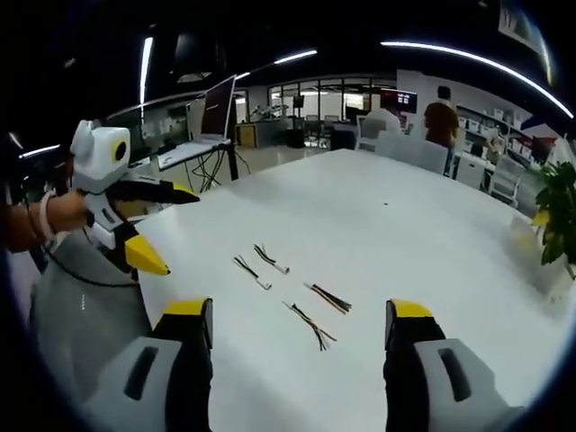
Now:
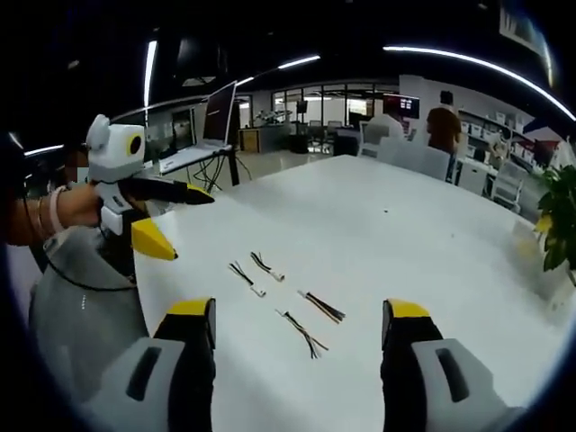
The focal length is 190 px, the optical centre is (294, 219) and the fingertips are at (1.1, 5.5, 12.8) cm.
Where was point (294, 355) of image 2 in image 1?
[301, 347]
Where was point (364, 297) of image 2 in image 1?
[367, 291]
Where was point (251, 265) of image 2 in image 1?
[255, 258]
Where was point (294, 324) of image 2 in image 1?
[302, 316]
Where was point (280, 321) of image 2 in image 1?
[287, 314]
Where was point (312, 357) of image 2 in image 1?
[321, 349]
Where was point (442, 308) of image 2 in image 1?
[442, 301]
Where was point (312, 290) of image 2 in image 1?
[317, 282]
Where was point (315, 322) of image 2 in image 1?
[322, 314]
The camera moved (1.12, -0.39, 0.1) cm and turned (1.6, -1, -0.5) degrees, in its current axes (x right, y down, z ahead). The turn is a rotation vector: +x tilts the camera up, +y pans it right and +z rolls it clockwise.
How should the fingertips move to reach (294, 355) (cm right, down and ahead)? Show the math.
Same point in image 1: (301, 347)
Lens distortion: too large to triangulate
Depth ≈ 18.7 cm
Right of the camera ≈ 0.0 cm
Down from the camera ≈ 16.4 cm
From the fingertips = (right, down, depth) - fingertips = (0.0, 16.4, 18.7) - (1.1, 5.5, 12.8) = (-1.1, 10.9, 5.9) cm
Would the fingertips close on that exact spot? no
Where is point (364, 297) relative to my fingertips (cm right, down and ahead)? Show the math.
Same point in image 1: (367, 291)
Lens distortion: too large to triangulate
Depth ≈ 25.9 cm
Right of the camera ≈ 10.6 cm
Down from the camera ≈ 11.9 cm
From the fingertips = (right, down, depth) - fingertips = (10.6, 11.9, 25.9) - (1.1, 5.5, 12.8) = (9.5, 6.4, 13.1) cm
Would the fingertips close on that exact spot? no
